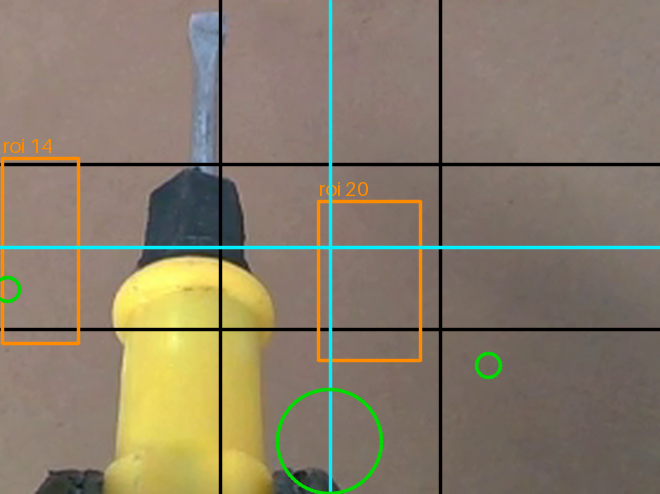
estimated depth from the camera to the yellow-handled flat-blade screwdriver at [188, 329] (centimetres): 10.0
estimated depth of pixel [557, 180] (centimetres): 20.6
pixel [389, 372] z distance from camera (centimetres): 19.0
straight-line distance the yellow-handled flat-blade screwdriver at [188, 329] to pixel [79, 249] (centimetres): 11.2
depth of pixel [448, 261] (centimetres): 19.9
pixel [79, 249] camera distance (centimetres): 20.3
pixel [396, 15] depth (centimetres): 22.5
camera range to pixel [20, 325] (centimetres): 19.6
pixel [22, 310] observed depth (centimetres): 19.7
